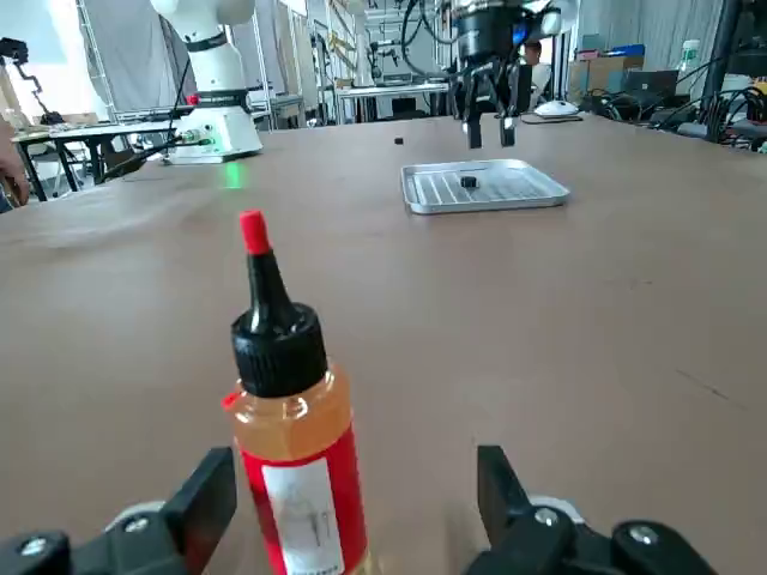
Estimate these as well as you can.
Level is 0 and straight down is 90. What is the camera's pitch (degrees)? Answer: 25
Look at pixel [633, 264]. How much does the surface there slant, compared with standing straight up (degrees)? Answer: 90
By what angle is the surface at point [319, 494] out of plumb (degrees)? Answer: 1
